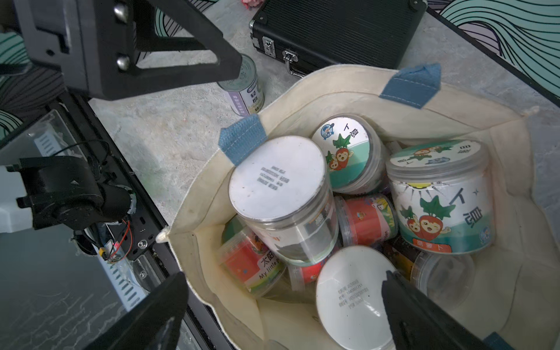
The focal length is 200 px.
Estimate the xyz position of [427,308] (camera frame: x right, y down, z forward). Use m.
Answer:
(0.051, 0.045, 0.070)

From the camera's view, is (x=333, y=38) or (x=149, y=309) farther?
(x=333, y=38)

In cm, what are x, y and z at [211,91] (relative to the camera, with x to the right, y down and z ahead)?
(-16.2, -16.8, 43.3)

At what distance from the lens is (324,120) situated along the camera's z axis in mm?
233

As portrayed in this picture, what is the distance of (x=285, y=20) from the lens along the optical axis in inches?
15.37

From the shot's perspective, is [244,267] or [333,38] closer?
[244,267]

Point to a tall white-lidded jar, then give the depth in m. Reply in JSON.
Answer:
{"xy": [277, 178], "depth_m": 0.159}

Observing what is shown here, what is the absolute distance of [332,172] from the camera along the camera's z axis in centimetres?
22.6

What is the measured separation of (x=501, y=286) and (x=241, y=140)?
256 mm

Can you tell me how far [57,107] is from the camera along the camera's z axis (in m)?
0.44

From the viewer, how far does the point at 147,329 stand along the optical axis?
0.234 feet

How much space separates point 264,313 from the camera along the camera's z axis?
0.672ft

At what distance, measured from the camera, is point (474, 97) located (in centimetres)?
15.7

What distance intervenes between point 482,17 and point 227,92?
555 mm

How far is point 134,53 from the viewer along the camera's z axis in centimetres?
10.5

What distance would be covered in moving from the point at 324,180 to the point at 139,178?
407mm

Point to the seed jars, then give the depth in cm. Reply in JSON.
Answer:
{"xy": [442, 206], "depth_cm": 18.0}

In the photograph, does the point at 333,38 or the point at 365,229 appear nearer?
the point at 365,229

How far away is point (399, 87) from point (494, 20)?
1.530 ft
